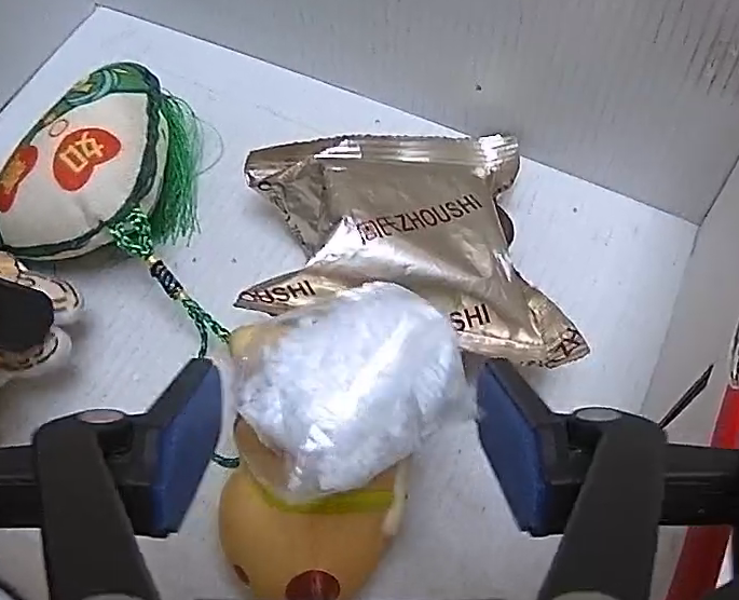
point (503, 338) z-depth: 22 cm
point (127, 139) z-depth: 24 cm
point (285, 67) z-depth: 31 cm
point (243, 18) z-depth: 30 cm
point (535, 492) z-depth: 10 cm
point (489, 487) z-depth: 23 cm
